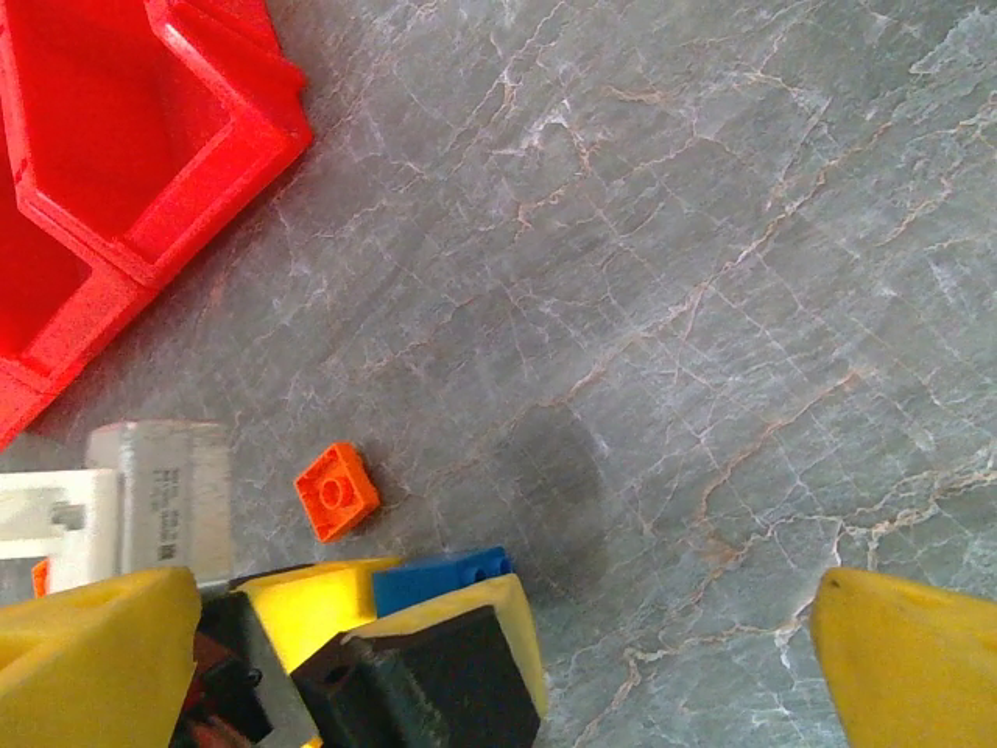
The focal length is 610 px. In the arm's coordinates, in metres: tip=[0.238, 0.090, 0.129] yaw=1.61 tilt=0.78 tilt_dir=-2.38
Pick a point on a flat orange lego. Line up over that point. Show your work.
Flat orange lego: at (338, 491)
Where the gripper would land: (710, 512)
Gap right in the image ≈ -0.155 m
Gap up in the image ≈ -0.001 m
Image right, in the arm's axes = (cos(yaw), sin(yaw)) = (cos(1.61), sin(1.61)) = (-0.039, 0.999)
Image up, in the arm's axes = (-sin(yaw), cos(yaw)) = (-0.999, -0.039)
Move = gap right × image right + gap up × image up = -0.155 × (-0.039, 0.999) + (-0.001) × (-0.999, -0.039) = (0.007, -0.155) m
Target = tip + move = (0.238, 0.090) + (0.007, -0.155) = (0.245, -0.065) m
Distance to move = √(0.007² + (-0.155)²) = 0.155 m
Lined up to begin with (within 0.02 m)? 0.155 ≥ 0.02, so no
